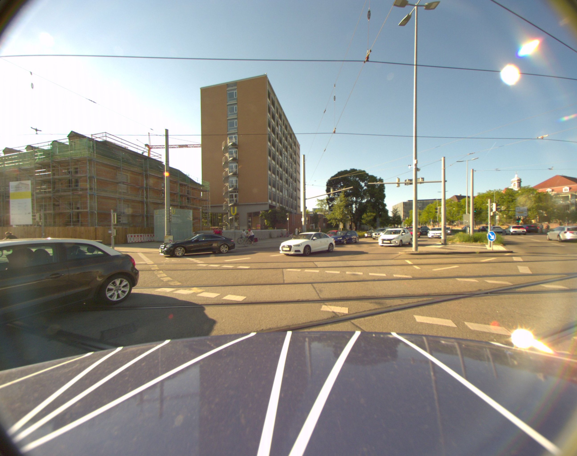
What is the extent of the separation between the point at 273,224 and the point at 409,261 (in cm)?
3888

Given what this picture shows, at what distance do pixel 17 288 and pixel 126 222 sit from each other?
31491 millimetres

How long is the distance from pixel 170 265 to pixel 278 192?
161 ft

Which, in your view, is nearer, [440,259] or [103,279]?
[103,279]

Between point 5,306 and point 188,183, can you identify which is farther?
point 188,183

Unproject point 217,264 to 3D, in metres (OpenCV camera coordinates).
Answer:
(-3.48, 1.64, 9.78)

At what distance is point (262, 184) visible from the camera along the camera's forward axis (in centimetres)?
4832

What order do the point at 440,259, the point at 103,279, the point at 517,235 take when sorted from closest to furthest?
the point at 103,279, the point at 440,259, the point at 517,235

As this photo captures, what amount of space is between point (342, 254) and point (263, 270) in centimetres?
750

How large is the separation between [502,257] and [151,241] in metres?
34.5

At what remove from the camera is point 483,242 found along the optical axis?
58.6 ft

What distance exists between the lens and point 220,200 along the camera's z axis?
5116cm

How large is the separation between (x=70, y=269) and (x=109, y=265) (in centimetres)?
59

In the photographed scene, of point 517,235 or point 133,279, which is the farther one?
point 517,235

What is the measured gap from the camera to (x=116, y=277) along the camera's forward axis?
4.20 metres

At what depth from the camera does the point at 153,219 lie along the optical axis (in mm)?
31182

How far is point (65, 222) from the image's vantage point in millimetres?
25277

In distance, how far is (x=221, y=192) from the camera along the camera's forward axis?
51.0 m

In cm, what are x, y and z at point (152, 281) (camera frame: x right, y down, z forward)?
(-448, 167, 661)

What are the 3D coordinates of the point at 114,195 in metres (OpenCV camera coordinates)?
(-22.93, -4.56, 26.55)

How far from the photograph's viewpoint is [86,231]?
2133 cm

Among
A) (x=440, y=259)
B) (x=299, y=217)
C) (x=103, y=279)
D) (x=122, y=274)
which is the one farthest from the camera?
(x=299, y=217)

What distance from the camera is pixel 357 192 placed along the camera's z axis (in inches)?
2267
